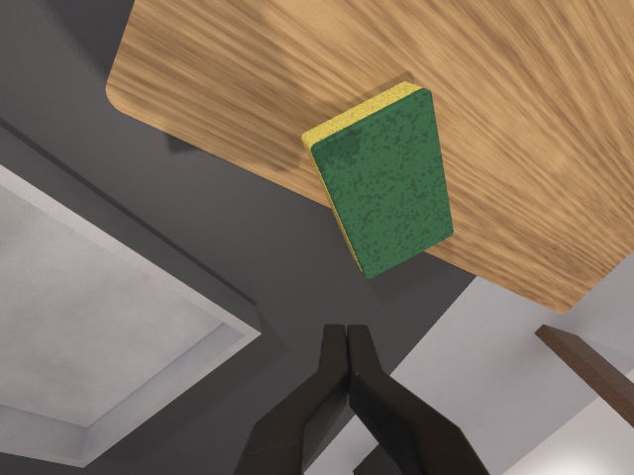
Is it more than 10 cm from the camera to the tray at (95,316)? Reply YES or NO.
YES
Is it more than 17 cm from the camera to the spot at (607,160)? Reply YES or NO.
YES
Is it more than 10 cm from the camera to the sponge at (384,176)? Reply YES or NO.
YES
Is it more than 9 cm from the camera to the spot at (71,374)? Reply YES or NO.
YES
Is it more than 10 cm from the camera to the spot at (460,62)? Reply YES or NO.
YES
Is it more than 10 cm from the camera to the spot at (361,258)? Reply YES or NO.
YES
